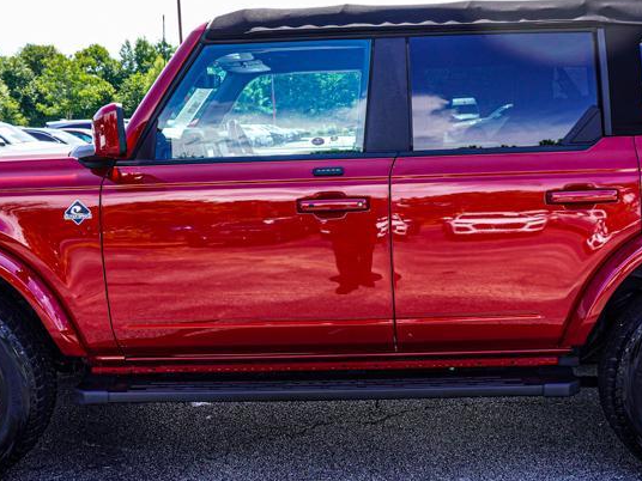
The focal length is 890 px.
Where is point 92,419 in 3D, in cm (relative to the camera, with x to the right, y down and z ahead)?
(-115, 90, 450)

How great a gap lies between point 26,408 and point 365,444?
1.49 meters

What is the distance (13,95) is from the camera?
252ft

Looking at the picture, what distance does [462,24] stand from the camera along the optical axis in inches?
142

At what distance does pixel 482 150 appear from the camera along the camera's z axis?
3.57 m

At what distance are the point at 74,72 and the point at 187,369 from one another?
7604 cm

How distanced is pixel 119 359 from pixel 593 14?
7.99 ft

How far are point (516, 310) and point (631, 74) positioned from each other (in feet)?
3.52

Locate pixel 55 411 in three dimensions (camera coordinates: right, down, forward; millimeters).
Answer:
(-1385, 891, 4667)

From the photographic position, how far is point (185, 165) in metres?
3.61

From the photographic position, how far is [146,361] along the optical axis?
3765mm

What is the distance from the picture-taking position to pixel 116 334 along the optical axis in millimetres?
3671

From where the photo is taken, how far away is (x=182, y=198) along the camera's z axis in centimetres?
354

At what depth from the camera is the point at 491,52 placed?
143 inches

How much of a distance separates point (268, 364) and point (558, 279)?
1234mm

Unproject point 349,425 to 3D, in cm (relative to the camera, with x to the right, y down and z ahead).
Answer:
(14, 90, 435)

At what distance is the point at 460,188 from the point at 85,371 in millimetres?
1824

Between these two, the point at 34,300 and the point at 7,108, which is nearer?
the point at 34,300

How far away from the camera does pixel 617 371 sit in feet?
11.5

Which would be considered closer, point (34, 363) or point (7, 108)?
point (34, 363)

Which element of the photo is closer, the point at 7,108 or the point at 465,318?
the point at 465,318
